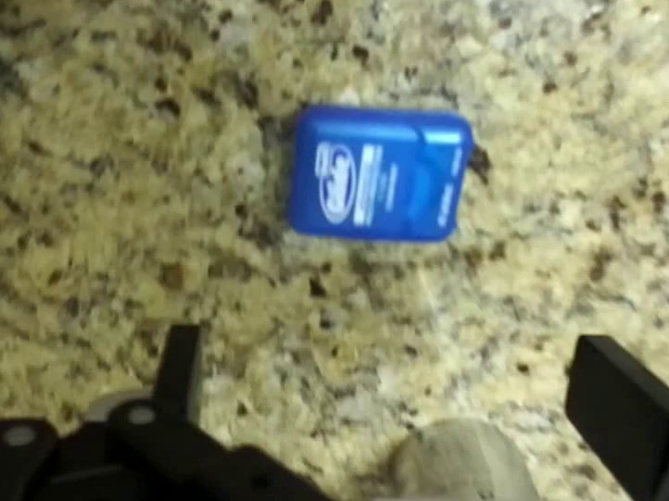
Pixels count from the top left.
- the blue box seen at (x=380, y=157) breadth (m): 0.046
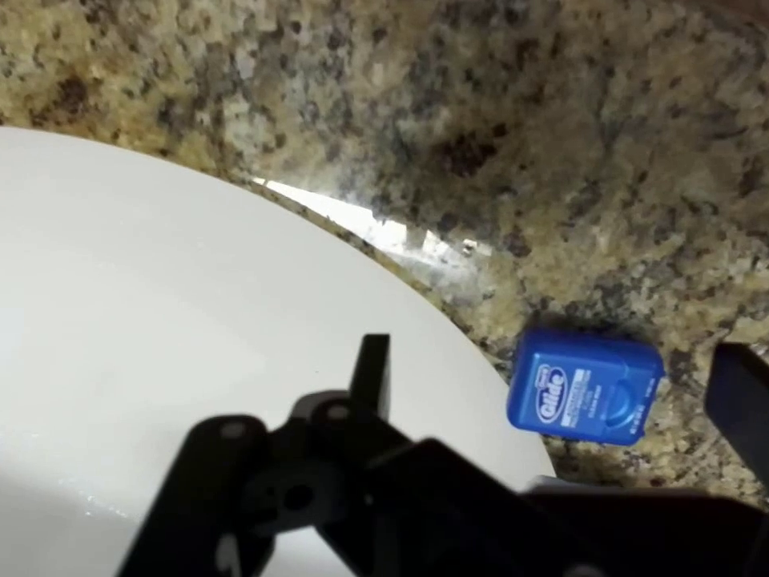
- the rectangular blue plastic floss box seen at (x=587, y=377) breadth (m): 0.051
